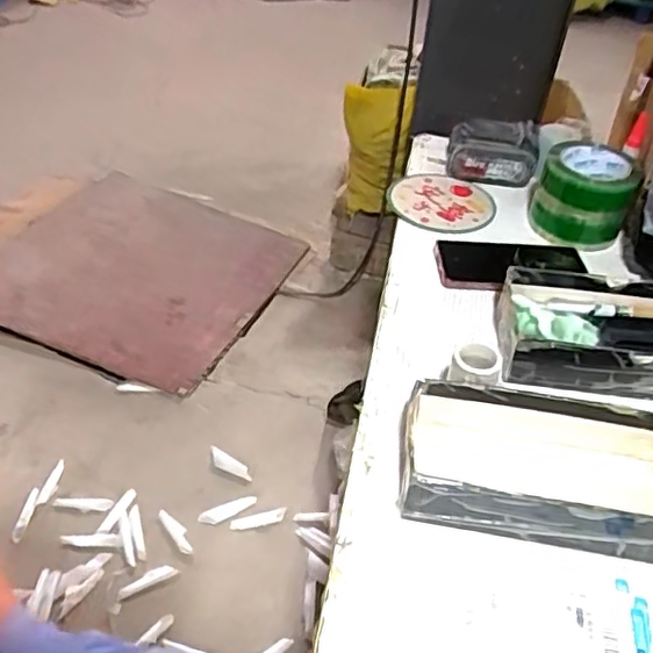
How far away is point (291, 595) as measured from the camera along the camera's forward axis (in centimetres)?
131.8

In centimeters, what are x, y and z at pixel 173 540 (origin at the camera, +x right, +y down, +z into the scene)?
(-31.2, 43.8, 139.0)

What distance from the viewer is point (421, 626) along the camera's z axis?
17.97 inches

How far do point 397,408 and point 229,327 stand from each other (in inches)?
50.20

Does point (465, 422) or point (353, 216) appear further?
point (353, 216)

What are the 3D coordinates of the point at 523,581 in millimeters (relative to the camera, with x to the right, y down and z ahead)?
(139, 180, 481)

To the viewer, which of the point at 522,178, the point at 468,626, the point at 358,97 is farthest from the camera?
the point at 358,97

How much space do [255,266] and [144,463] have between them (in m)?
0.743

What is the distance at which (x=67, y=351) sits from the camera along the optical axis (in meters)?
1.711

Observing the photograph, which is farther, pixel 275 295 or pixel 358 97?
pixel 275 295

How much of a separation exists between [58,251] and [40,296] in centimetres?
14.9

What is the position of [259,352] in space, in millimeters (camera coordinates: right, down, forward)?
(-175, 69, 1784)

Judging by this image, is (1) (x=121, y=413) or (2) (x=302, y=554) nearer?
(2) (x=302, y=554)

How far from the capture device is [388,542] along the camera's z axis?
1.645 ft

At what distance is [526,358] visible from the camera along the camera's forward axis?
609 millimetres

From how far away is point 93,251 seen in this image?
191.0cm

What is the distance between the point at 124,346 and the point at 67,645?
1.436 metres

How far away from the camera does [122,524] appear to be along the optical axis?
55.00 inches

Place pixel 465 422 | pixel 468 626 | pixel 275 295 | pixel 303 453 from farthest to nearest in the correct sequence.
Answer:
pixel 275 295, pixel 303 453, pixel 465 422, pixel 468 626

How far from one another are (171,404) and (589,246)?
3.668 feet

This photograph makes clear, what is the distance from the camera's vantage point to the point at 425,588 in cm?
47.7

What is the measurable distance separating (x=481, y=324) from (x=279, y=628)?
827 mm

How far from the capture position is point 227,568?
4.482 feet
